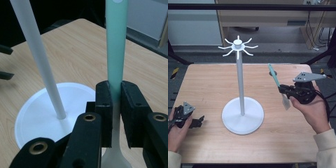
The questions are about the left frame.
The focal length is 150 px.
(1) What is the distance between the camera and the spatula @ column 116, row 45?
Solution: 3.2 inches.
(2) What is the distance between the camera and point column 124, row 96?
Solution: 3.5 inches.
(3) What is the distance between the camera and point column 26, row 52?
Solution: 21.8 inches.
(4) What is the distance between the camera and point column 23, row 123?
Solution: 14.0 inches.
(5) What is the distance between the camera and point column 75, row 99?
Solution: 15.2 inches.
